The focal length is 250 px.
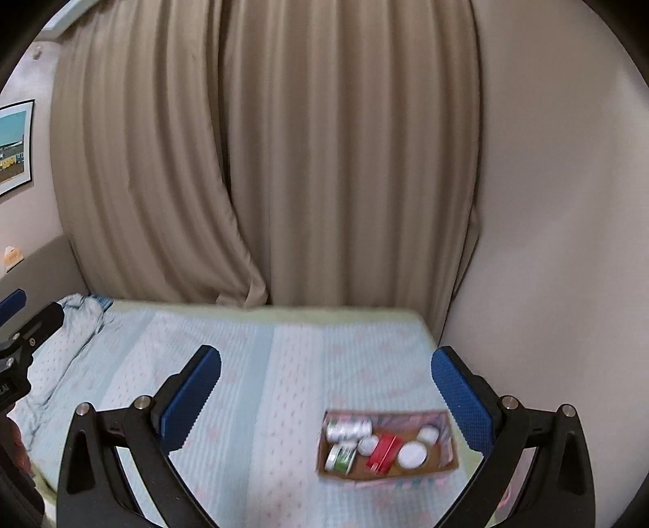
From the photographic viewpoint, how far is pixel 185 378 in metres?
0.080

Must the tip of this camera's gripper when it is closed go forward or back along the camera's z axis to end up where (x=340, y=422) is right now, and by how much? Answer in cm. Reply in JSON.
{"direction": "forward", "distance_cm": 41.4}

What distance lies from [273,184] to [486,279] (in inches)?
33.21

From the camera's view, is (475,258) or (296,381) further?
(475,258)

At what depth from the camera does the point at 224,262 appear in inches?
37.06

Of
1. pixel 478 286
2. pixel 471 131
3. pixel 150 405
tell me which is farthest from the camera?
pixel 478 286

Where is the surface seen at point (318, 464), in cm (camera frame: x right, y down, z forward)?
(-1.4, 39.6, 41.6)

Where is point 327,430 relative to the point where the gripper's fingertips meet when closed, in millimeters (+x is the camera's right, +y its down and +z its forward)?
(4, 331, 384)

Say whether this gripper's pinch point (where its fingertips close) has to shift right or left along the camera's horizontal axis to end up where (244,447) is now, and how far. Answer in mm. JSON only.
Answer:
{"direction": "left", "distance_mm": 214}

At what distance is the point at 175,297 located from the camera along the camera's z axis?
105.1 centimetres

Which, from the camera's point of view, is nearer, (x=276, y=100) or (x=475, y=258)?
(x=276, y=100)

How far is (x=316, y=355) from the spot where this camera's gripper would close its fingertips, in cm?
72.2

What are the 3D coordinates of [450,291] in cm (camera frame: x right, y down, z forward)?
(52.5, 6.2, 94.9)

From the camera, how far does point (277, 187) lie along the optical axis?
839 millimetres

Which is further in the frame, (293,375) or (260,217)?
(260,217)

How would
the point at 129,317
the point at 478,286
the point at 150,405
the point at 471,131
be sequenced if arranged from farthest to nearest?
the point at 129,317, the point at 478,286, the point at 471,131, the point at 150,405

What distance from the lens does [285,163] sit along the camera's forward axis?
797mm

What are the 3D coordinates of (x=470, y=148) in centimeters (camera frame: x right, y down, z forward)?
(51.4, -45.5, 68.4)

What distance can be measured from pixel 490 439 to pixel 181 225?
1070mm

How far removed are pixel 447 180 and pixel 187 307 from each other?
1.217 metres

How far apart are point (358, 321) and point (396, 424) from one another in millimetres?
469

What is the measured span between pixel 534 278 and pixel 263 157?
0.977m

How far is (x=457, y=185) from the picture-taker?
788mm

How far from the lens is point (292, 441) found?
0.543m

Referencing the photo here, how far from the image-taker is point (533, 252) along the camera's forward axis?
51.2cm

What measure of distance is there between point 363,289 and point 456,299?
42.2 cm

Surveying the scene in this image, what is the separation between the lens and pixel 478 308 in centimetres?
80.0
